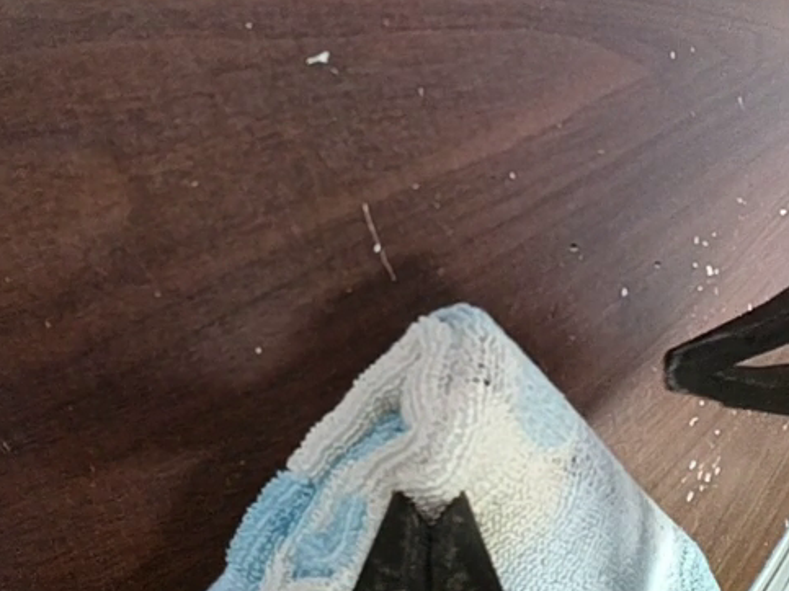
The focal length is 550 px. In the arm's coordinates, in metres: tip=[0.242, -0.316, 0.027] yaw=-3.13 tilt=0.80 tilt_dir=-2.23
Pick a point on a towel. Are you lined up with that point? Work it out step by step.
Towel: pixel (453, 413)
Going straight down, the gripper lands at: (369, 483)
Gap right in the image ≈ -0.001 m
Gap up in the image ≈ 0.021 m
Image right, in the arm's axes = (cos(yaw), sin(yaw)) = (cos(-3.13), sin(-3.13)) = (-1.000, -0.012)
Image up, in the arm's axes = (-sin(yaw), cos(yaw)) = (0.012, -1.000)
Move = gap right * image right + gap up * image up = -0.001 * (-1.000, -0.012) + 0.021 * (0.012, -1.000) = (0.001, -0.021) m
Target = tip + move = (0.242, -0.316) + (0.001, -0.021) = (0.243, -0.337) m
Length of the move = sqrt(0.001^2 + (-0.021)^2) = 0.021 m
Lined up (within 0.02 m)? 0.021 >= 0.02, so no
